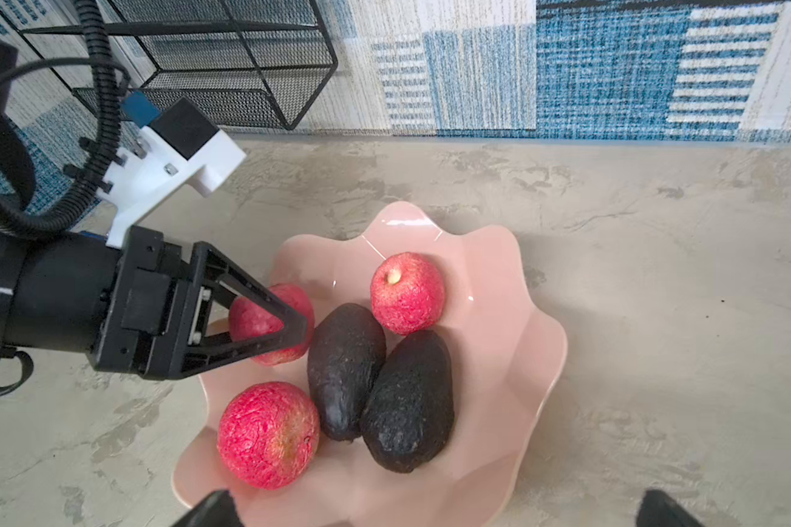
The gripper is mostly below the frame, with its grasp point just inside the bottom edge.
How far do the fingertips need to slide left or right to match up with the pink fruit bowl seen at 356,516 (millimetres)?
45 millimetres to the left

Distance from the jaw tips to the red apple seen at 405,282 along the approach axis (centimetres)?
19.8 centimetres

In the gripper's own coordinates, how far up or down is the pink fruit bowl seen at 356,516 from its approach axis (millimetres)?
136 millimetres down

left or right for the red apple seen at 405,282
left

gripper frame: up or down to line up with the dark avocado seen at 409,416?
down

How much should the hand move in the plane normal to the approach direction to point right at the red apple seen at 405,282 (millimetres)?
19 millimetres to the left and 40 millimetres down

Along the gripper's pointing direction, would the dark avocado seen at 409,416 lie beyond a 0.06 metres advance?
yes

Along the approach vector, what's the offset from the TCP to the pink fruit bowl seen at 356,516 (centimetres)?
9.8 centimetres

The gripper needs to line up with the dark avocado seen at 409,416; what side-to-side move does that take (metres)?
0.014 metres to the left

